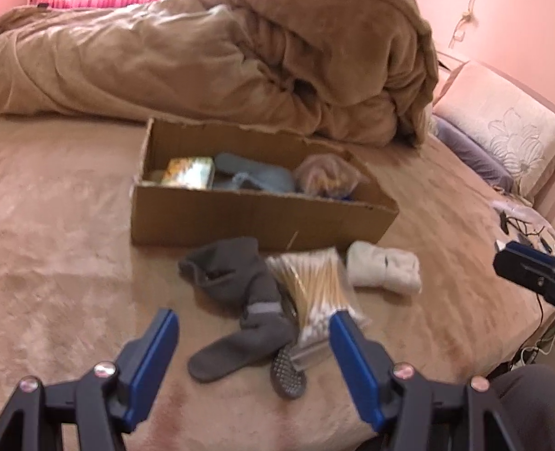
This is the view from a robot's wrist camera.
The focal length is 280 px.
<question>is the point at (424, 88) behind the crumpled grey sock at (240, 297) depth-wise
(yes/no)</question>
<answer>Yes</answer>
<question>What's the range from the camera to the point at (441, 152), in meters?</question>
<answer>Roughly 0.903 m</answer>
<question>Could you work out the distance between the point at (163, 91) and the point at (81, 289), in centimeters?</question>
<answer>Roughly 33.3 cm</answer>
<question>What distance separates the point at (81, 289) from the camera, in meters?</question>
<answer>Roughly 0.172 m</answer>
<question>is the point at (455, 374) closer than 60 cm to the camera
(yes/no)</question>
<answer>Yes</answer>
